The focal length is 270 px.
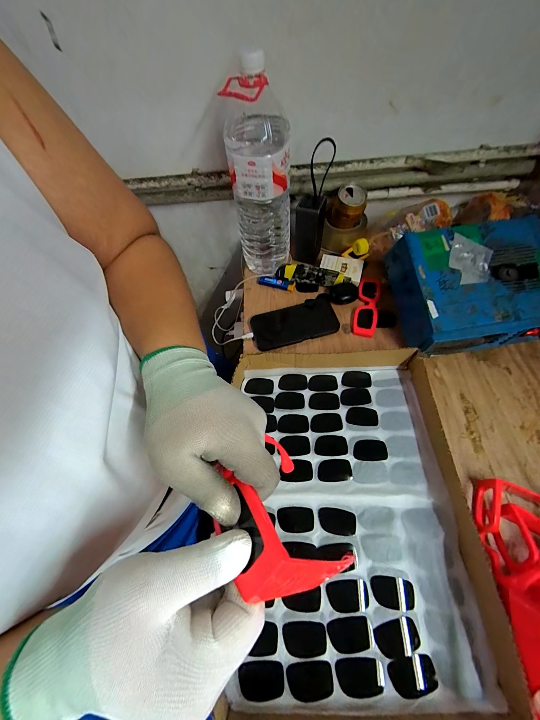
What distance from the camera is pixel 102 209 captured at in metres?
0.237

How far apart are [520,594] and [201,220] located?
81.0 cm

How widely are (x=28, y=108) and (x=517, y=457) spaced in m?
0.659

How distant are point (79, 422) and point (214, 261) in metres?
0.646

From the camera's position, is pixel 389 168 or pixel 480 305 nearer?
pixel 480 305

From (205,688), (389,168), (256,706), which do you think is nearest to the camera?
(205,688)

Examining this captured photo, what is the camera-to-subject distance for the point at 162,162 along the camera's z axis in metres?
0.519

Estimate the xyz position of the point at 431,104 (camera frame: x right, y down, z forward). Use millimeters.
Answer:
(315, -500, 521)

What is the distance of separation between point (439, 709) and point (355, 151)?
2.837 ft

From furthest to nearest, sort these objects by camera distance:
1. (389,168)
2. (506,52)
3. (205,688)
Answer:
(389,168) → (506,52) → (205,688)

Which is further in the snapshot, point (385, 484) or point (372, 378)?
point (372, 378)

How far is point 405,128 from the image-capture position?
56.7 cm

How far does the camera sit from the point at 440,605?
313 millimetres

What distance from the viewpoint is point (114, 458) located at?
0.746 ft

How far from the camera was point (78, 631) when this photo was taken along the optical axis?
0.458 feet

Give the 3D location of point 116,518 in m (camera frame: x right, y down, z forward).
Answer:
(-0.134, 0.138, 0.233)

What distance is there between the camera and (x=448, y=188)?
1.955 feet

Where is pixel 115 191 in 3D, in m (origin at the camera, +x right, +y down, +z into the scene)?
(-0.147, -0.160, 0.253)

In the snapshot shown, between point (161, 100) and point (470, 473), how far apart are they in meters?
0.812

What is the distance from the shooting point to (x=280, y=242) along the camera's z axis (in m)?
0.551

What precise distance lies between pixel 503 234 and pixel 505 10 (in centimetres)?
27.2

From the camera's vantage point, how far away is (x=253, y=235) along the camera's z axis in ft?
1.724

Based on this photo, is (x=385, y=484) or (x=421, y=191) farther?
(x=421, y=191)
